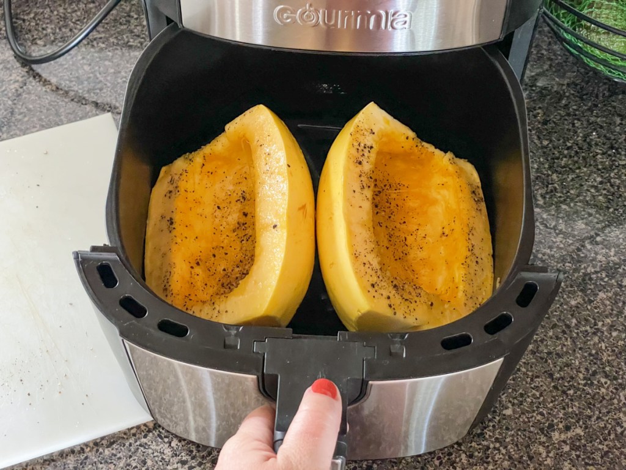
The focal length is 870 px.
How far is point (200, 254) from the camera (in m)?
0.530
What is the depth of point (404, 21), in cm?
46.5
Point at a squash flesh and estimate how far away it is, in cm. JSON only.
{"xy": [400, 229], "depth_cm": 54.4}
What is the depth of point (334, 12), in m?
0.462
